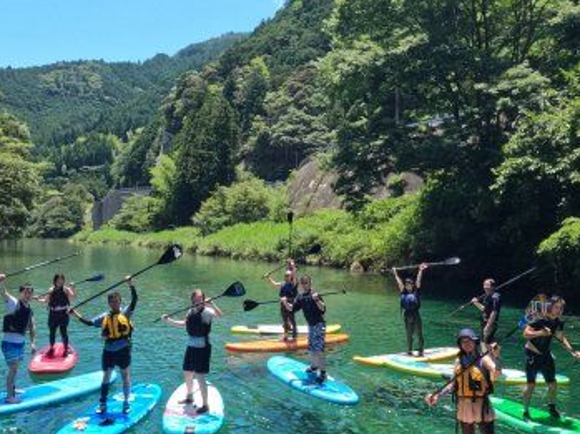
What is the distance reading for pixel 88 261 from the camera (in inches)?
2240

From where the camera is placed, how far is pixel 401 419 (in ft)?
39.3

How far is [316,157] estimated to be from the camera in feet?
119

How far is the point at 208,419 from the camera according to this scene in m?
11.5

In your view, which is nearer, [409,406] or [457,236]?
[409,406]

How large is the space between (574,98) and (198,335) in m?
21.0

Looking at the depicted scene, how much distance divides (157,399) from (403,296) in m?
6.61

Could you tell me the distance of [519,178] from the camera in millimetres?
25483

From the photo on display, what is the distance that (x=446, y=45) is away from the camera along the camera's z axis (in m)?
30.3

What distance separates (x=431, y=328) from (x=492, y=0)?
1946 centimetres

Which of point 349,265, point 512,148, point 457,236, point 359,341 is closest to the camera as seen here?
point 359,341

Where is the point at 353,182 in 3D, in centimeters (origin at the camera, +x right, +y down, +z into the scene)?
(321, -177, 3290)

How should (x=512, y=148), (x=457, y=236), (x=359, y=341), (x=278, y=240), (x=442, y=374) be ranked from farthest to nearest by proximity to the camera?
1. (x=278, y=240)
2. (x=457, y=236)
3. (x=512, y=148)
4. (x=359, y=341)
5. (x=442, y=374)

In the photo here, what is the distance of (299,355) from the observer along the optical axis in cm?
1716

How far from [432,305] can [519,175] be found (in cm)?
608

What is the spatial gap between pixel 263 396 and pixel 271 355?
362cm

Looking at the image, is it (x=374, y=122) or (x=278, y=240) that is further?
(x=278, y=240)

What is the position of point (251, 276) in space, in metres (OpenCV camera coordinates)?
(-2.32, 3.69, 40.70)

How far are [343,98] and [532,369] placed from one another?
23370 millimetres

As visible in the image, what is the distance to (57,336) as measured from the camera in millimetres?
17344

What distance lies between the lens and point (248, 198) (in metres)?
69.0

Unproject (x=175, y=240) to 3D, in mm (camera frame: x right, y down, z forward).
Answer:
(-13296, 2677, 76792)

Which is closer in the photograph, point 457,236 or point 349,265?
point 457,236
